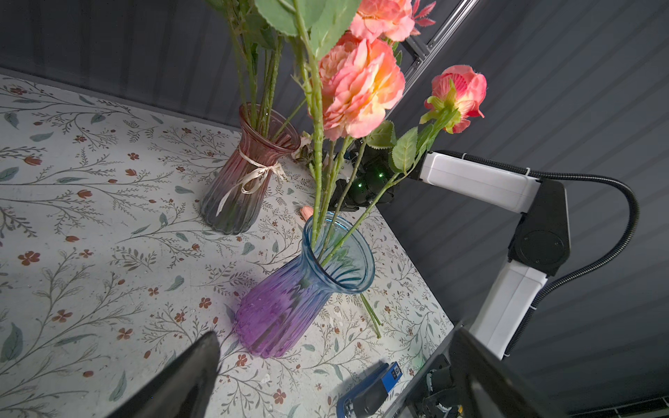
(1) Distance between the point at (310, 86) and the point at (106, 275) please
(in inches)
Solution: 14.1
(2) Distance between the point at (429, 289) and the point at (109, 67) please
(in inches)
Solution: 38.1
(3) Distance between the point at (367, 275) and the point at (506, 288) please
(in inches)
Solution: 9.5
